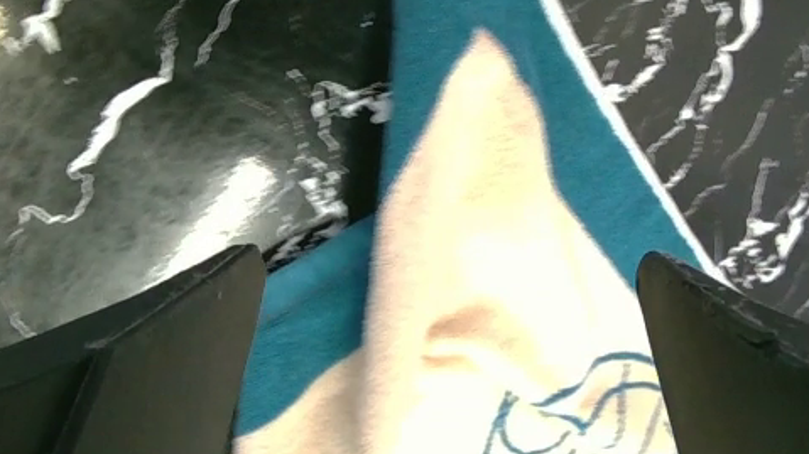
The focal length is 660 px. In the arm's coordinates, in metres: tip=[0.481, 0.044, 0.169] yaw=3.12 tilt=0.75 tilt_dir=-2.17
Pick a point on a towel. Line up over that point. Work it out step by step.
Towel: pixel (453, 422)
Where the gripper would land: (292, 145)
Error right in the picture ≈ 0.078 m
Error up in the picture ≈ -0.160 m
Picture right, in the arm's axes = (cos(yaw), sin(yaw)) = (cos(3.12), sin(3.12)) = (-1.000, 0.022)
Picture up, in the arm's axes = (-sin(yaw), cos(yaw)) = (-0.022, -1.000)
Move = error right × picture right + error up × picture up = 0.078 × (-1.000, 0.022) + (-0.160) × (-0.022, -1.000) = (-0.074, 0.162) m
Target = tip + move = (0.481, 0.044) + (-0.074, 0.162) = (0.407, 0.206) m
Length of the move = √((-0.074)² + 0.162²) = 0.178 m
Lined up before moving (within 0.02 m)? 0.178 ≥ 0.02, so no
